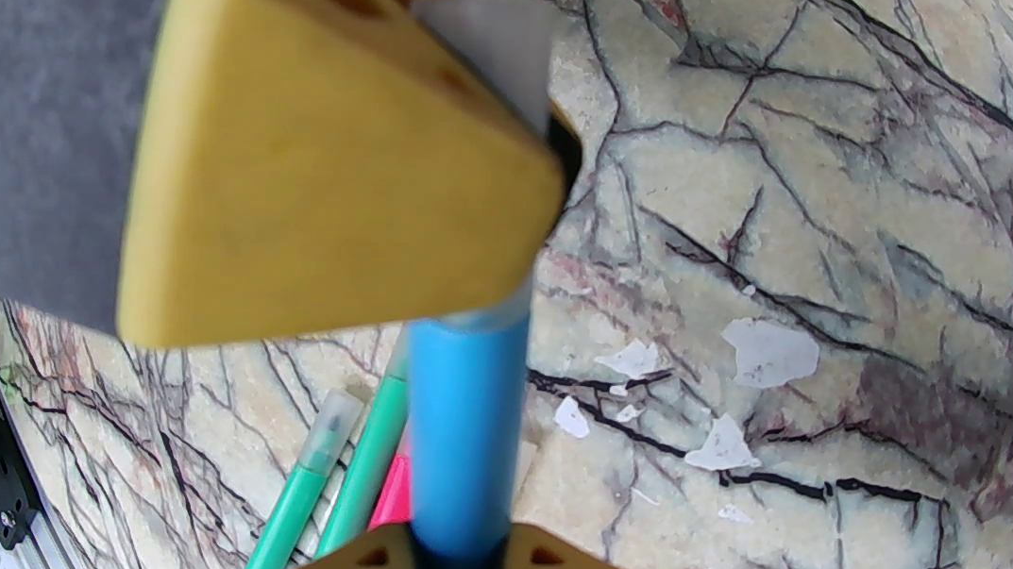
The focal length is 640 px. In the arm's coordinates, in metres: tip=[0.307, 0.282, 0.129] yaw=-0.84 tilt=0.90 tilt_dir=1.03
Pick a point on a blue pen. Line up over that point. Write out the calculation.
Blue pen: at (469, 400)
Going straight down, the gripper lands at: (476, 506)
Error right in the picture ≈ 0.008 m
Error up in the picture ≈ 0.015 m
Picture right, in the arm's axes = (cos(yaw), sin(yaw)) = (cos(-0.84), sin(-0.84)) = (0.667, -0.745)
Picture up, in the arm's axes = (-sin(yaw), cos(yaw)) = (0.745, 0.667)
Move = error right × picture right + error up × picture up = 0.008 × (0.667, -0.745) + 0.015 × (0.745, 0.667) = (0.017, 0.004) m
Target = tip + move = (0.307, 0.282) + (0.017, 0.004) = (0.324, 0.286) m
Length of the move = √(0.017² + 0.004²) = 0.017 m
Already lined up (within 0.02 m)? 0.017 < 0.02, so yes
